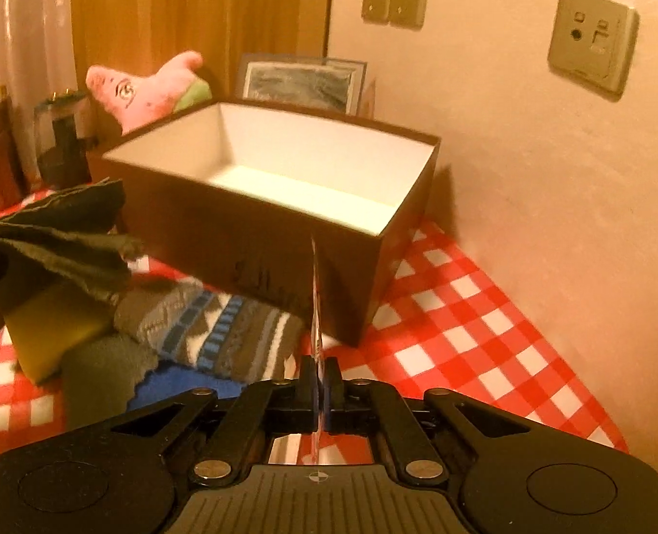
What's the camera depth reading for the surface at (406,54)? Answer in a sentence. I'd estimate 448 millimetres.
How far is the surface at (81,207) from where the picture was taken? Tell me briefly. Estimated at 222 millimetres.
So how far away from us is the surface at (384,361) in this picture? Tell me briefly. Looks like 294 millimetres.
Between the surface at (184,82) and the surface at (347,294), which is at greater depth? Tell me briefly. The surface at (184,82), by depth.
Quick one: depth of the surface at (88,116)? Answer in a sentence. The depth is 460 millimetres.
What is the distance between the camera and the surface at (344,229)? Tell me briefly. Depth: 235 millimetres.
